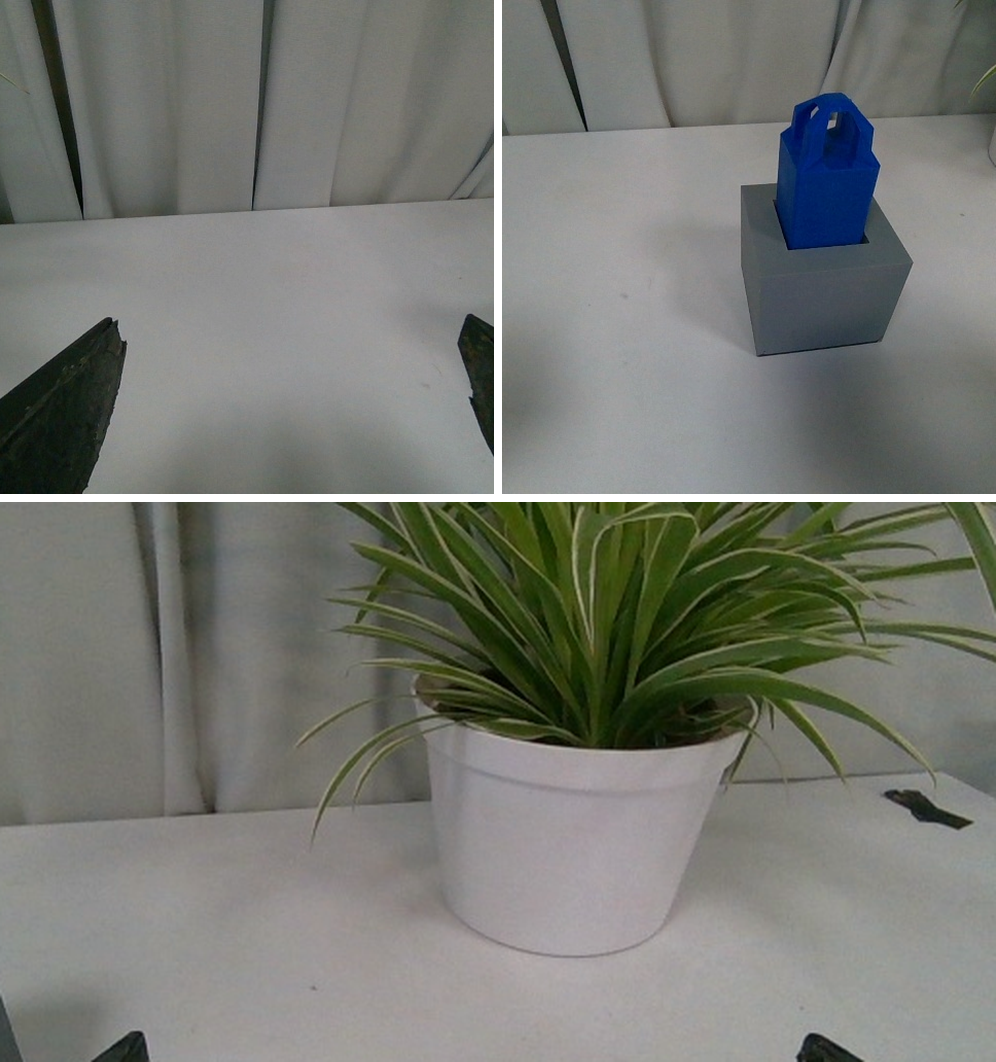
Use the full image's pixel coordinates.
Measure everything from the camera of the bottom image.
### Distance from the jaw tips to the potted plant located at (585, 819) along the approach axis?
That'd be 26.4 cm.

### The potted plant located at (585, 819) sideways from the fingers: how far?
From here, 8.5 cm to the right.

